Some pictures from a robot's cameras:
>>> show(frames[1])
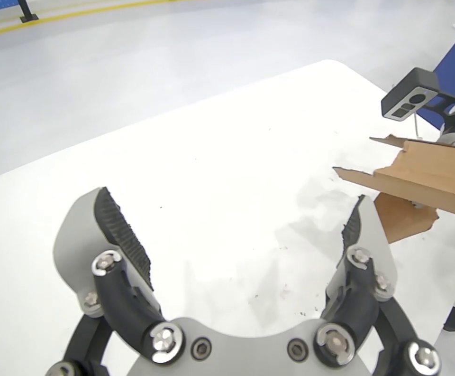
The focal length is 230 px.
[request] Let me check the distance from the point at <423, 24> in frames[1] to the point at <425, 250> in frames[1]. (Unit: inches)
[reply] 191
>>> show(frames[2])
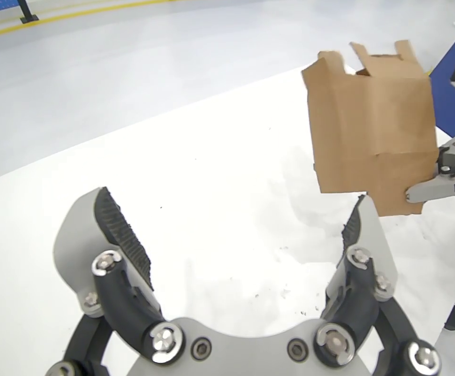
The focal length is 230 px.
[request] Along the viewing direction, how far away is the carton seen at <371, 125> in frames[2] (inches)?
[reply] 8
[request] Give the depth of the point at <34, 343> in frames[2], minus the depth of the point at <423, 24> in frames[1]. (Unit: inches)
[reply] -116
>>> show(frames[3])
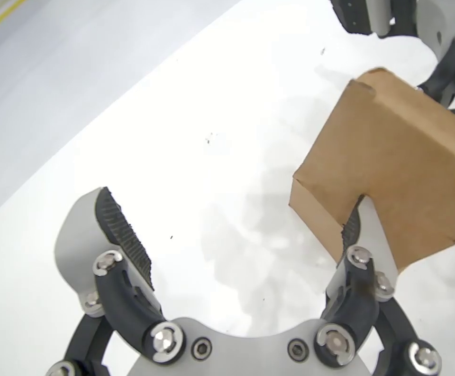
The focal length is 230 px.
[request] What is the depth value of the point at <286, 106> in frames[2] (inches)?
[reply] 21
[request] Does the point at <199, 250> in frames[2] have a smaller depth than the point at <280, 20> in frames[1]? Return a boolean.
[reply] true
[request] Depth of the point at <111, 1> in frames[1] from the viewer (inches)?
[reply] 87
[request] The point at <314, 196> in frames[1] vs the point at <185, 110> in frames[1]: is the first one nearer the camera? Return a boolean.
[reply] true
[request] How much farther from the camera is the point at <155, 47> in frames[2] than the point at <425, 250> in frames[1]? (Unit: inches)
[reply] 58
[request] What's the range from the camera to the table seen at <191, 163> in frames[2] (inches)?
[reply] 16
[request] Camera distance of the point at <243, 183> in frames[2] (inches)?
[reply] 16
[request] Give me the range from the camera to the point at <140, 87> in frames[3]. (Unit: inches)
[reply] 12
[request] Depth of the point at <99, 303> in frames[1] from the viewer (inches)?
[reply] 3
